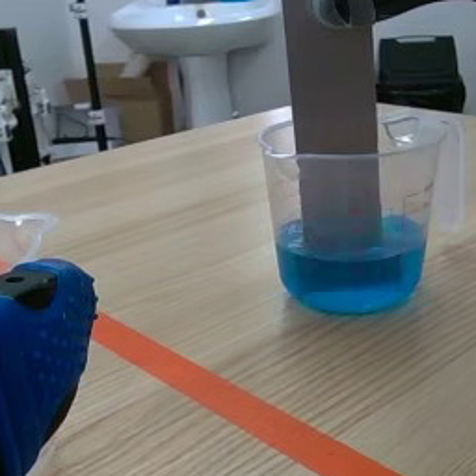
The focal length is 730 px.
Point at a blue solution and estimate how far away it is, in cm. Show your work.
Pixel: (367, 281)
Opposite edges: (279, 270), (422, 262)
Size in the image = √((422 − 279)² + (270 − 262)²) = 143 px
Physical size ≈ 7.3 cm
Depth = focal length × physical size / size in the image = 730 × 7.3 / 143 = 37.3 cm
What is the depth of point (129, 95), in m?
2.566
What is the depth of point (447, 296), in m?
0.390
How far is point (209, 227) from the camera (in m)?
0.507
